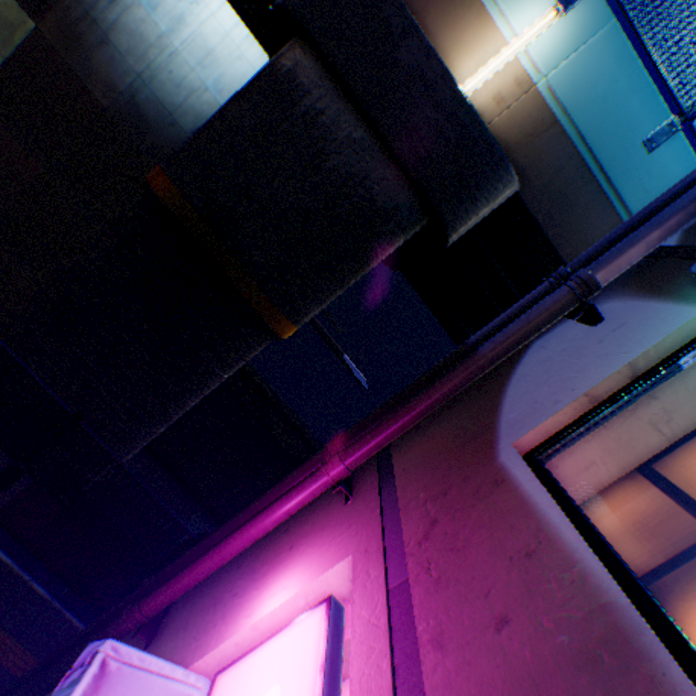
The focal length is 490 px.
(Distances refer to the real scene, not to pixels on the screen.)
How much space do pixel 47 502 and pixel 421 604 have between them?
681 centimetres

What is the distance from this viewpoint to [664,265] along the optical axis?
3.92m

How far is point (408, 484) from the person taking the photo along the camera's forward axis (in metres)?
3.75

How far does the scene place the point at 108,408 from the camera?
27.9 feet

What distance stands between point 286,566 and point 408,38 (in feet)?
23.1

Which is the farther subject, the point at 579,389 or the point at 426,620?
the point at 579,389

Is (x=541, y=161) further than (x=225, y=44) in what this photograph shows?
No

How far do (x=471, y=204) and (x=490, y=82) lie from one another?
2.07 meters

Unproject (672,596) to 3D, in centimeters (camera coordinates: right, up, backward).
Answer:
(160, -123, -230)

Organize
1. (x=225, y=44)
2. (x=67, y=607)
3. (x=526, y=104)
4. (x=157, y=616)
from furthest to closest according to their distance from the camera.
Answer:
1. (x=225, y=44)
2. (x=526, y=104)
3. (x=67, y=607)
4. (x=157, y=616)

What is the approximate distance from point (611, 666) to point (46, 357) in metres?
9.10

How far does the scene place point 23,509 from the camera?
7.21 m

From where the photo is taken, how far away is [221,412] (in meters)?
20.8

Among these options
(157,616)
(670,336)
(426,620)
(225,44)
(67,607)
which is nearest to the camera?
(426,620)

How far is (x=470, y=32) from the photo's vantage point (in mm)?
7843

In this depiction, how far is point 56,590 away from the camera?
7.21m

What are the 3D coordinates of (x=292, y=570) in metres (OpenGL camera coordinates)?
(-0.45, -1.82, -3.85)

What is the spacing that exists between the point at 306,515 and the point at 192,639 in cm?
141

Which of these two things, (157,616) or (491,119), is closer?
(157,616)

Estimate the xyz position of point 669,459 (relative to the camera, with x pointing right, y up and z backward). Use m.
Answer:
(2.06, -0.72, -3.04)

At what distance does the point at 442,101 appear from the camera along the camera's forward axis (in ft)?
23.8

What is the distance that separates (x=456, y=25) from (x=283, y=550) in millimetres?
7988

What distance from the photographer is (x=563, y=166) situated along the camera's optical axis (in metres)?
8.17
